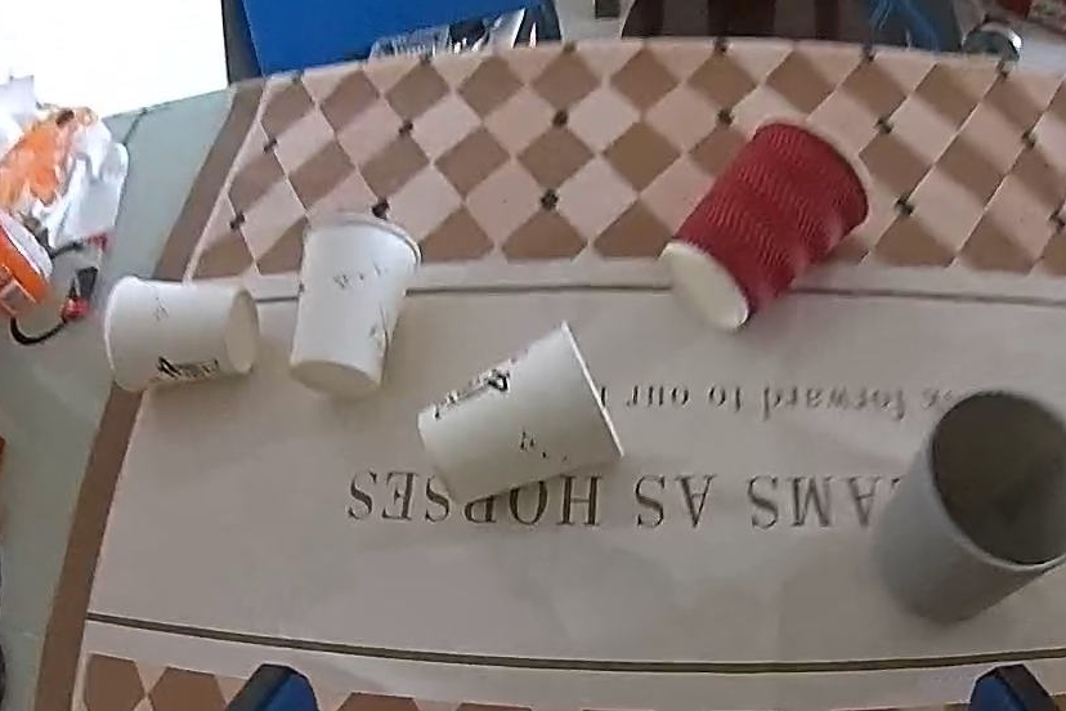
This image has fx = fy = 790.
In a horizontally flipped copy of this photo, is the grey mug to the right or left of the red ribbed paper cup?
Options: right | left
left
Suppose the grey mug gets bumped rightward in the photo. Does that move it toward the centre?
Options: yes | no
no
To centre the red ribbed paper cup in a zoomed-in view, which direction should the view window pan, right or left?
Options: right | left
right
